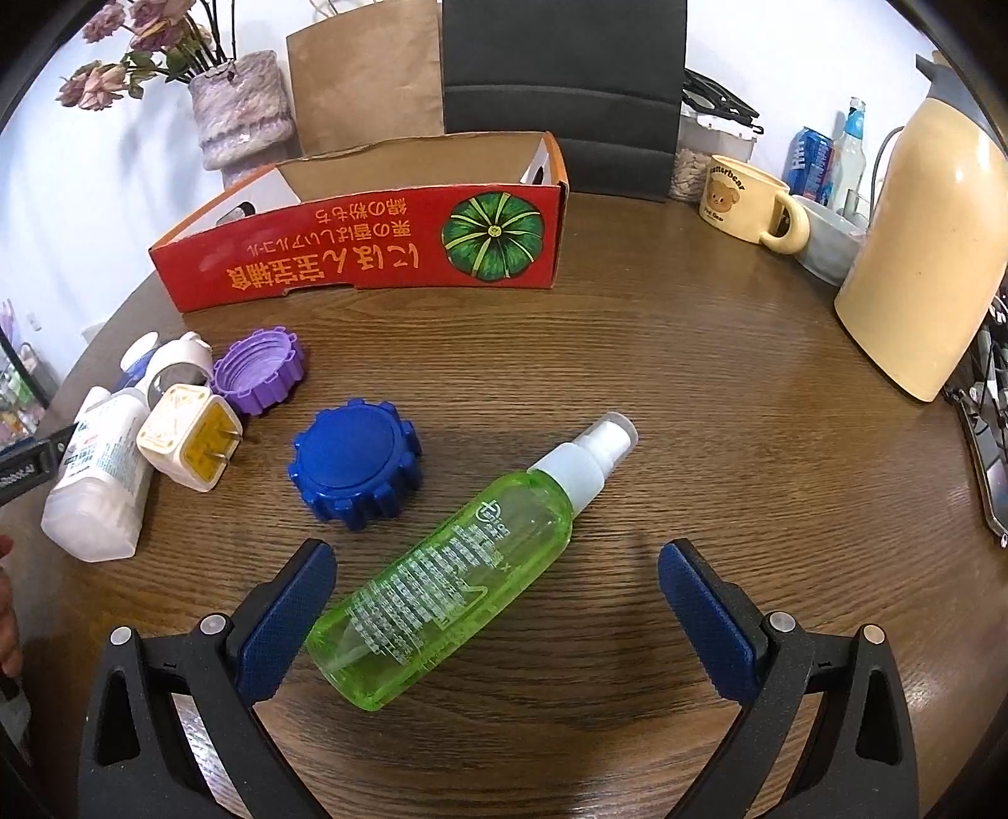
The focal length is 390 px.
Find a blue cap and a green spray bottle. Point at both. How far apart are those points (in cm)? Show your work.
Blue cap: pixel (355, 467), depth: about 13.2 cm
Green spray bottle: pixel (407, 618), depth: about 8.8 cm
Gap across the image: about 4.5 cm
Depth gap = 13.2 - 8.8 = 4.4 cm
Distance = sqrt(gap across the image^2 + depth gap^2) = sqrt(4.5^2 + 4.4^2) = 6.3 cm
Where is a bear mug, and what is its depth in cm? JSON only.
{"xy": [743, 203], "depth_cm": 28.3}
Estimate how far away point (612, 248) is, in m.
0.27
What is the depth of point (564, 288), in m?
0.23
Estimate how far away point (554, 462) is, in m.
0.12
